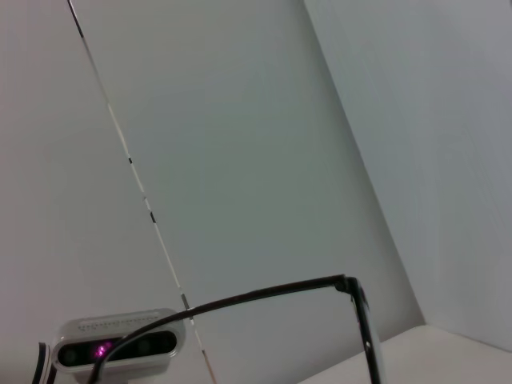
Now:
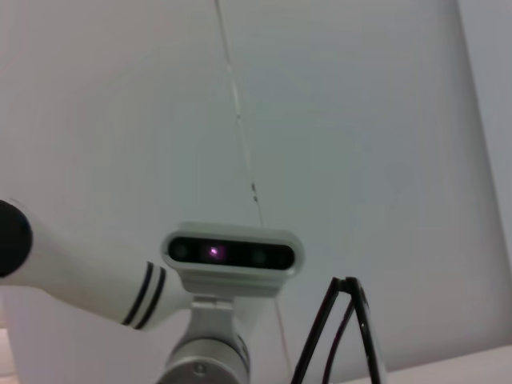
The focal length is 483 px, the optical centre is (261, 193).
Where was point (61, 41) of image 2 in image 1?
out of view
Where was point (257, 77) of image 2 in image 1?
[145, 127]
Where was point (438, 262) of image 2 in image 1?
[344, 267]
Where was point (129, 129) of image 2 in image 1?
[23, 198]
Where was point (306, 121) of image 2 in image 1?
[201, 160]
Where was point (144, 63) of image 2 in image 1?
[28, 131]
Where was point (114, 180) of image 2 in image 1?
[15, 252]
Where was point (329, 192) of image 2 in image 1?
[234, 223]
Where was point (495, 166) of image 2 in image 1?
[376, 172]
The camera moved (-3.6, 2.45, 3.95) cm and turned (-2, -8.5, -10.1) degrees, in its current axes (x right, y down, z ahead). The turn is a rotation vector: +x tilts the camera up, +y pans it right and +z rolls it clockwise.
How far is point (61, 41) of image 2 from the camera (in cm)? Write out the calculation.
Same point in image 1: out of view, so can't triangulate
Depth by eye ≈ 66.6 cm
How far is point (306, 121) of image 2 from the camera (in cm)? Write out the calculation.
Same point in image 1: (201, 160)
Lens distortion: small
Without the rotation = (201, 160) rotated by (2, 8.5, 10.1) degrees = (281, 140)
Disparity in x = 281 − 306 = -25 px
Pixels from centre = 281 − 261 = 20 px
Depth = (focal length × move right − pixels from centre × move ahead) / disparity = (483 × (-3.6) − 20 × 3.95) / (-25) = (-1738.8 − 79) / (-25) = -1817.8 / (-25) = 72.7 cm
